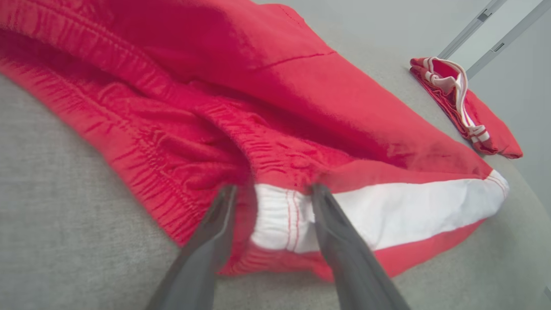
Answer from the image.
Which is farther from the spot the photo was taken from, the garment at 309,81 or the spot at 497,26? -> spot at 497,26
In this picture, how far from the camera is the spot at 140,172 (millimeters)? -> 111
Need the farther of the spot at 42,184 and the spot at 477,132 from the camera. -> spot at 477,132
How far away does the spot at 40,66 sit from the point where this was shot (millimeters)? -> 116
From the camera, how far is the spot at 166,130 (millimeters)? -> 123
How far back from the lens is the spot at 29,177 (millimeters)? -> 93
